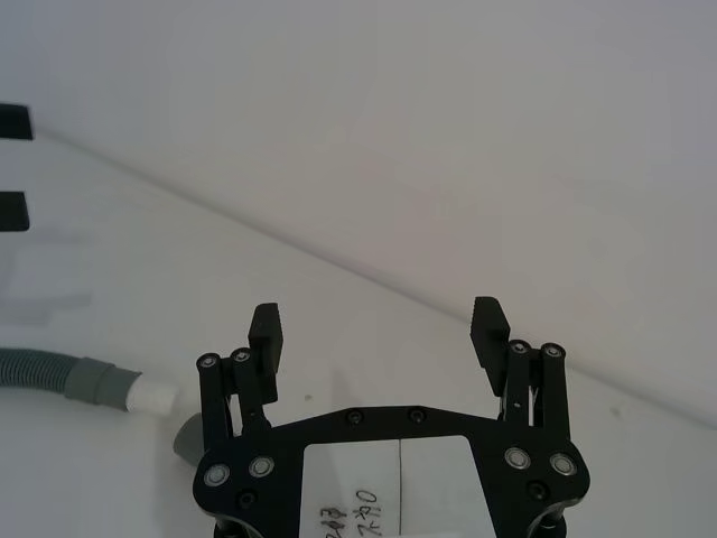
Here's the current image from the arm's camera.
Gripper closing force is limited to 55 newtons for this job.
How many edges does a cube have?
A cube has twelve edges.
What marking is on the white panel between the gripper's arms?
It has dark handwriting and a thin dark line running along it.
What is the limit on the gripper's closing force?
The closing force is limited to 55 newtons.
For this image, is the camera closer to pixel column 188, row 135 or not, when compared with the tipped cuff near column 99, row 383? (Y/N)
N
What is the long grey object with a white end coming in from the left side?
A flexible hose
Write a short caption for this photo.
A black two-fingered gripper hovers over a pale surface beside a grey hose.
